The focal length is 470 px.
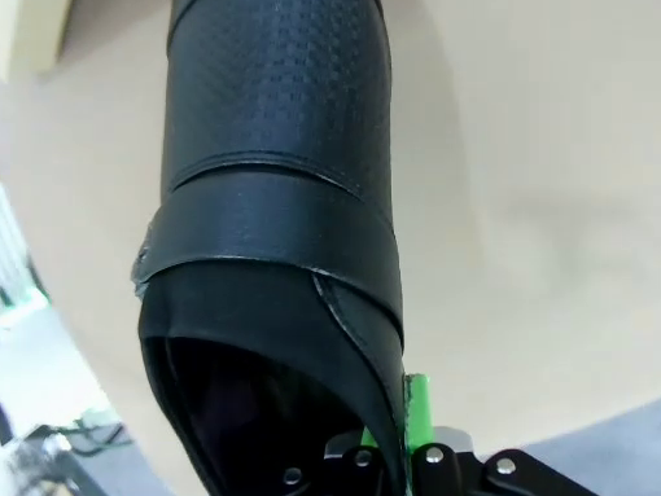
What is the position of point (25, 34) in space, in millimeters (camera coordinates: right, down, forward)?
(-207, -143, 246)

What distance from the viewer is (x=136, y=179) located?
1.070 ft

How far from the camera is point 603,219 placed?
0.24 m

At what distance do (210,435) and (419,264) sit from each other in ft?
0.63

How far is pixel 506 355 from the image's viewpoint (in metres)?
0.28

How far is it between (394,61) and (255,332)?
0.21 m

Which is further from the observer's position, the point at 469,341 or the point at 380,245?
the point at 469,341

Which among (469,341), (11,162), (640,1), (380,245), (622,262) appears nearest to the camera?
(380,245)

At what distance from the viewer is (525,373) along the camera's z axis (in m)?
0.28

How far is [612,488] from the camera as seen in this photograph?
4.079ft

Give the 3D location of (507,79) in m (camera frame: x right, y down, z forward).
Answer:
(0.097, -0.095, 0.238)

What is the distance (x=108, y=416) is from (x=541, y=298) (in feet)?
1.89

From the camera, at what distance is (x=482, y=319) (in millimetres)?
282

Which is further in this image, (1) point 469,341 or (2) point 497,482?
(1) point 469,341

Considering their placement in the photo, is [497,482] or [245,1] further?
[245,1]

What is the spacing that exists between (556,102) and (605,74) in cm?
3.5

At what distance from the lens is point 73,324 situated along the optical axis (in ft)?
1.30

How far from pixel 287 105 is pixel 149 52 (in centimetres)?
24.4

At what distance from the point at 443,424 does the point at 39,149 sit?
0.40 m

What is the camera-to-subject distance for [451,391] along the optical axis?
30.3cm

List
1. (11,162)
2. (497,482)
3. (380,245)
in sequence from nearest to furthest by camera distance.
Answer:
(497,482) < (380,245) < (11,162)

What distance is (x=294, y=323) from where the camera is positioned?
0.09 meters

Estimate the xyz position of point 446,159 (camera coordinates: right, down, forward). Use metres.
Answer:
(0.066, -0.051, 0.261)
